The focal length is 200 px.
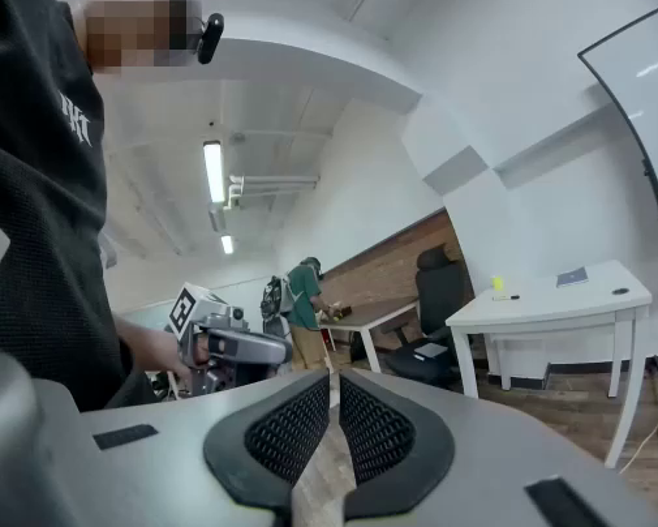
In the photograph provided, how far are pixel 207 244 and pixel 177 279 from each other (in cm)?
121.5

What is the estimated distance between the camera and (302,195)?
3.36 m

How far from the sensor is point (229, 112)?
1729 millimetres

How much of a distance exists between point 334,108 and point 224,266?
14.658ft

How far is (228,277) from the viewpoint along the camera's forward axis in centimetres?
487.9

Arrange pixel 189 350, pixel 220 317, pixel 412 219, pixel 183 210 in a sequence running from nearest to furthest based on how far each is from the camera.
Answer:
pixel 189 350
pixel 220 317
pixel 412 219
pixel 183 210

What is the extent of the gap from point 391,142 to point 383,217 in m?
0.71

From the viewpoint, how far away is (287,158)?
261.3cm

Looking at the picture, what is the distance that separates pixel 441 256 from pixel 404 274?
680 mm

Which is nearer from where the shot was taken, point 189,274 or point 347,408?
point 347,408

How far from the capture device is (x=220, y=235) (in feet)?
11.88

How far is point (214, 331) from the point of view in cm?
20.8

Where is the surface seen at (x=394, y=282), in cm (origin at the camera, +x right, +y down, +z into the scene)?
(72.9, 21.0, 212.0)

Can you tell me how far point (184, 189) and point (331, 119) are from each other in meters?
2.48

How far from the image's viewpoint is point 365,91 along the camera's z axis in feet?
3.36

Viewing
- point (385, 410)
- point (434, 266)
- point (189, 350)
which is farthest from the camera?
point (434, 266)

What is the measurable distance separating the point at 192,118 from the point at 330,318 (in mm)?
2707

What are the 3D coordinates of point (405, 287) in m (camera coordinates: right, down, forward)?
(0.816, 0.253, 1.986)

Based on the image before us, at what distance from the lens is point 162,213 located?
2968 millimetres

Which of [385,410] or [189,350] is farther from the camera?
[189,350]

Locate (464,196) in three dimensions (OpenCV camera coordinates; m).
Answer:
(0.903, -0.460, 1.125)

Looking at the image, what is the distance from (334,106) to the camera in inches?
76.28

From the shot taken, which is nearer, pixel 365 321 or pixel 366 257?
pixel 365 321
